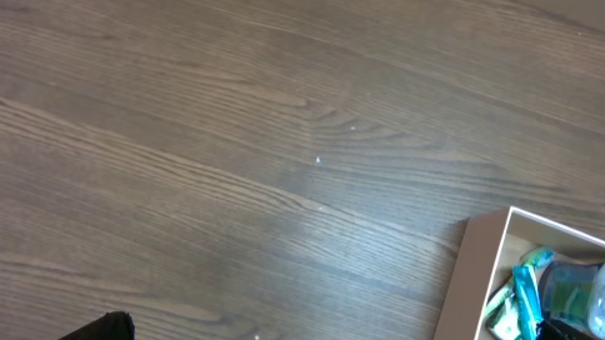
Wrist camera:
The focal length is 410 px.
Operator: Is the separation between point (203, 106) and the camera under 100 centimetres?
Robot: yes
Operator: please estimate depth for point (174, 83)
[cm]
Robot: 53.4 centimetres
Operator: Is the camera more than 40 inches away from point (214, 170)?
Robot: no
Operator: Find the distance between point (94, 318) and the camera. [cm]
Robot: 46.7 centimetres
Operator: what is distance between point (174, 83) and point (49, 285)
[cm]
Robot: 27.6 centimetres
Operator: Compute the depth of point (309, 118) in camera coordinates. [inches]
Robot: 20.8 inches
